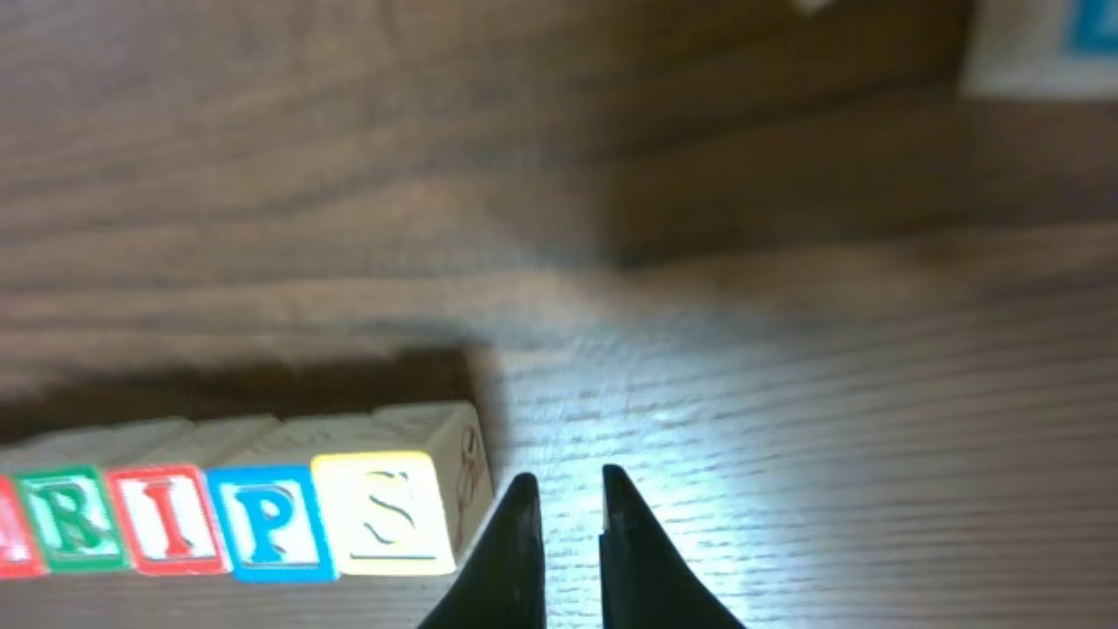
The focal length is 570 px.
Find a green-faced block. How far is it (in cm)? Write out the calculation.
Position in the image: (63, 495)
Edge pixels: (54, 469), (89, 571)
Size in pixels = √((89 - 54)² + (571 - 469)²) = 108 px
Physical size ≈ 2.9 cm
Depth = focal length × physical size / size in pixels = 570 × 2.9 / 108 = 15.3 cm
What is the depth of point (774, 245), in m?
0.127
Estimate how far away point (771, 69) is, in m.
0.120
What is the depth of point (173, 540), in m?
0.142
